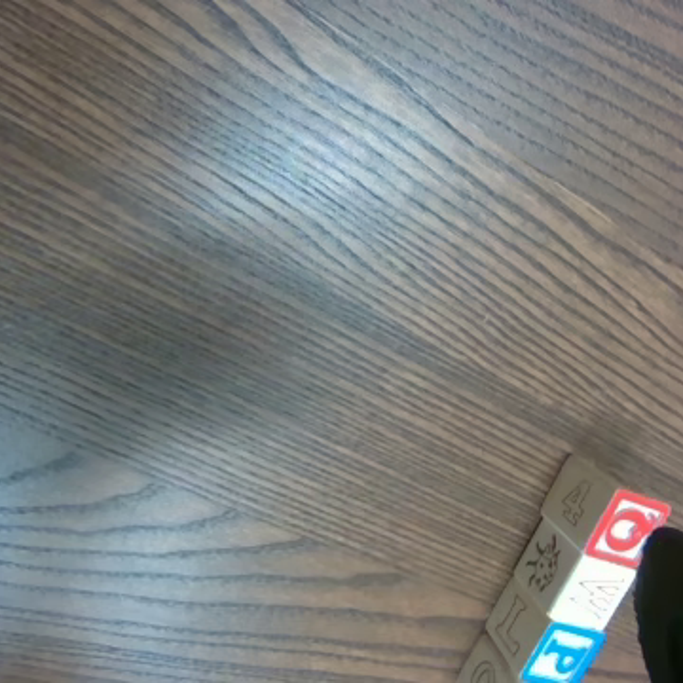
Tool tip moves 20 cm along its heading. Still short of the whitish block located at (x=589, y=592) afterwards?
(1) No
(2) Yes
1
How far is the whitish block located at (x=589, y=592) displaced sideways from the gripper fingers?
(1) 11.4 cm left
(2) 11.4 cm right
2
